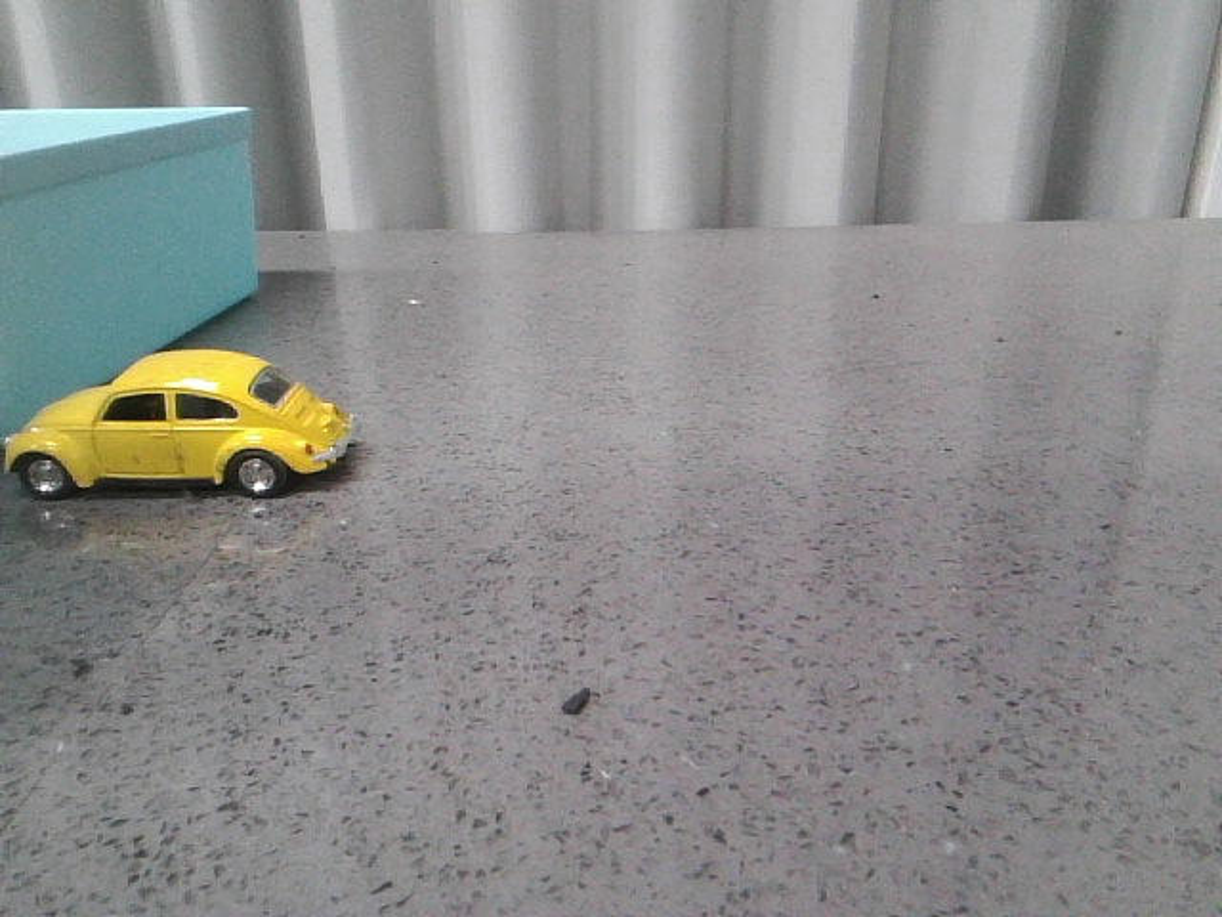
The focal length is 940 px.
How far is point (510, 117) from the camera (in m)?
0.694
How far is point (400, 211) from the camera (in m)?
0.749
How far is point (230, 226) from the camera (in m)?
0.510
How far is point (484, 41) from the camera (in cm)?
67.5
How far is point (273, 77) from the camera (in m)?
0.769
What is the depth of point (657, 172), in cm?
70.4
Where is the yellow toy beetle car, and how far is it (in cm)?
(184, 415), 30.1 cm
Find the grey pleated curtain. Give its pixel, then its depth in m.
(367, 113), 0.708 m
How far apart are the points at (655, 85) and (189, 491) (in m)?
0.500
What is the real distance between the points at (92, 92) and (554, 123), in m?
0.347
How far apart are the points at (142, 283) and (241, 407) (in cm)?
16.8
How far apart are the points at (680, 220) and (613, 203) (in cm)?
9.7
